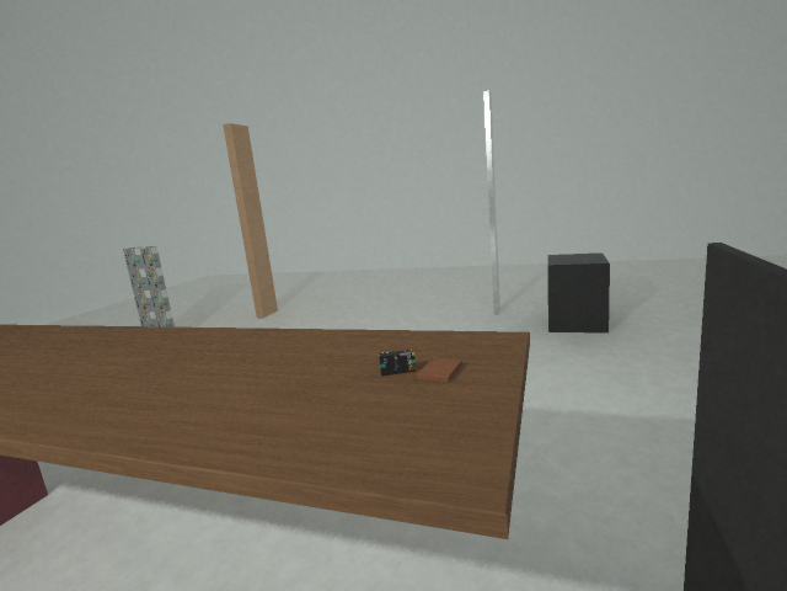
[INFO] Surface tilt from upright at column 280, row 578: 90 deg
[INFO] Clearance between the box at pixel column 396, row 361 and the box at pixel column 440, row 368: 14 millimetres
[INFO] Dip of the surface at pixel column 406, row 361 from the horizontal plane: 90 deg
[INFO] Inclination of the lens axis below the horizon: 14 deg
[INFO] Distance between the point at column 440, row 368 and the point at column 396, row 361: 76 millimetres
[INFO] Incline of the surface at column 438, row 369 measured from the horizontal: 1 deg
